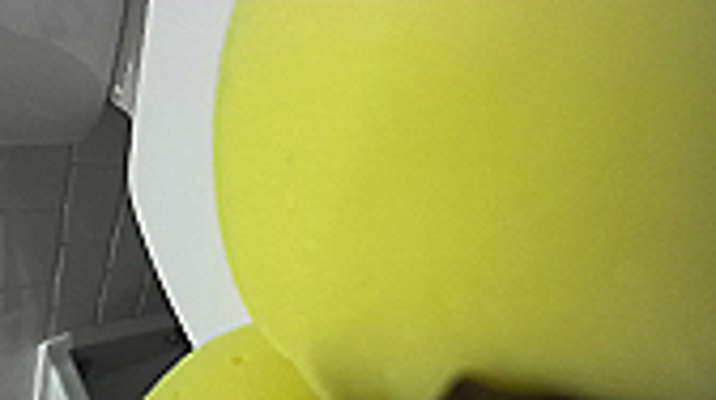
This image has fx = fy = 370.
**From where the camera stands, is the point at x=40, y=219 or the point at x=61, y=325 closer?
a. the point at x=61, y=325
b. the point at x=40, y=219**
b

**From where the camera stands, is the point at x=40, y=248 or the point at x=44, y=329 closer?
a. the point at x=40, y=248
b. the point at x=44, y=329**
a

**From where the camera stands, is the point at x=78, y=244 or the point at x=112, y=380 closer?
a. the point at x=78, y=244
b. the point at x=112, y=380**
a

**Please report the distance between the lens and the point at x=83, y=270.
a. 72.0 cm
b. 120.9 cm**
a

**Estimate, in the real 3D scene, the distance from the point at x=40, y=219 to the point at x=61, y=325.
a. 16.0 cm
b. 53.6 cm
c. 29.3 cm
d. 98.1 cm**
c

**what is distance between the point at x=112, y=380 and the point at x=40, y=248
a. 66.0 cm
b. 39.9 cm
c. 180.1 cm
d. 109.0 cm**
b

